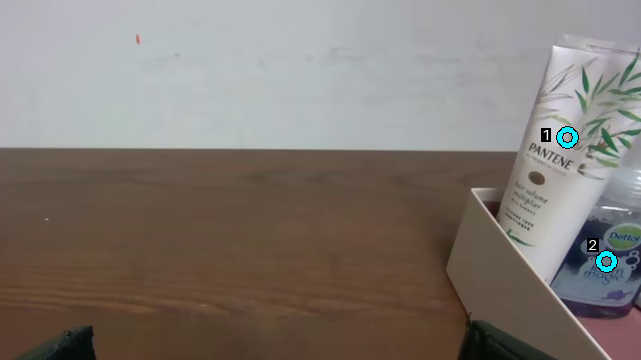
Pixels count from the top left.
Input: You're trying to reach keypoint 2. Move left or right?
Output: Easy: right.
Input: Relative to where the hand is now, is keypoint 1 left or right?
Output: Right, judging by the image.
